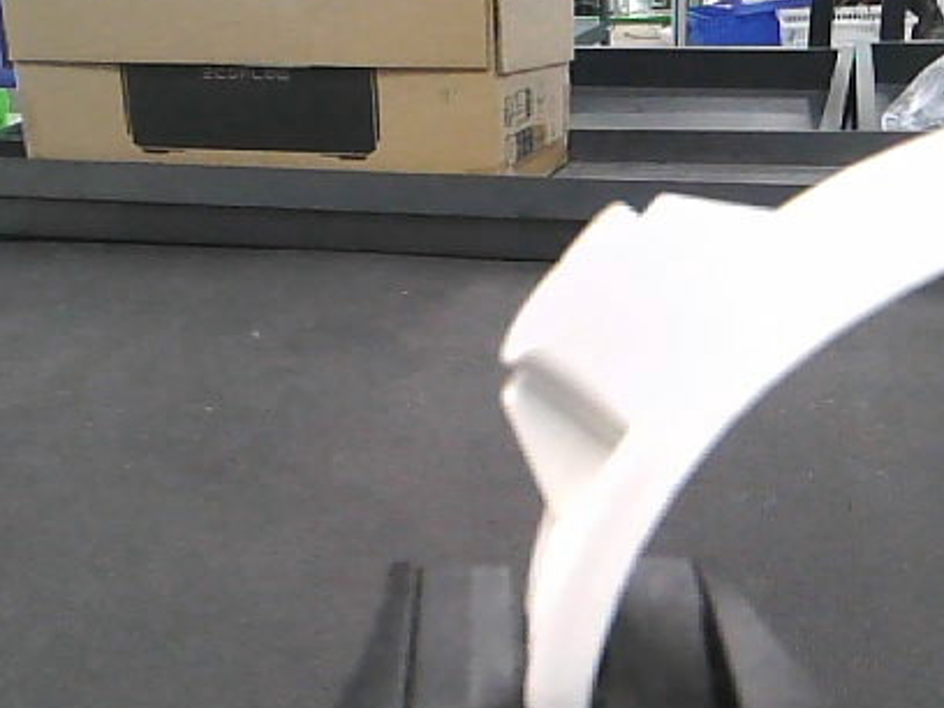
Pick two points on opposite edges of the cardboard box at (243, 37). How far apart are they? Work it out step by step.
Actual span ~ 50.9 cm
Endpoints: (8, 37), (572, 37)
Span in pixels = 572 - 8 = 564 px
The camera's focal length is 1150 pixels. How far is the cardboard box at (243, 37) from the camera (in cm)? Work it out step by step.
Distance from the camera = focal length * actual span / span in pixels = 1150 * 50.9 / 564 = 103.8 cm
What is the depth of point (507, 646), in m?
0.095
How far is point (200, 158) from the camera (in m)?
1.032
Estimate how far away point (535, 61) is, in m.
1.036
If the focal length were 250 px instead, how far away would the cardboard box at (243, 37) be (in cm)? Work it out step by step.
Distance from the camera = focal length * actual span / span in pixels = 250 * 50.9 / 564 = 22.6 cm
